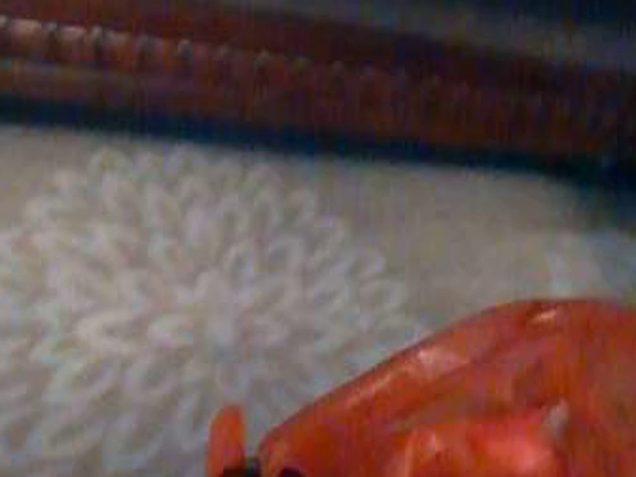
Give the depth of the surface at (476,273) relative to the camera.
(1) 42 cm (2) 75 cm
2
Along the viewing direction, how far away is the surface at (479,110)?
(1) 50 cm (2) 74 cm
2
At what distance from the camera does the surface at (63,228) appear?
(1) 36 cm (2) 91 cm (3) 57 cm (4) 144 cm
3
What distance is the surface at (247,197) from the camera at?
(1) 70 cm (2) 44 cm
1
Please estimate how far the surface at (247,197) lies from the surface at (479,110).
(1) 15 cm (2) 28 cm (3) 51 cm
2
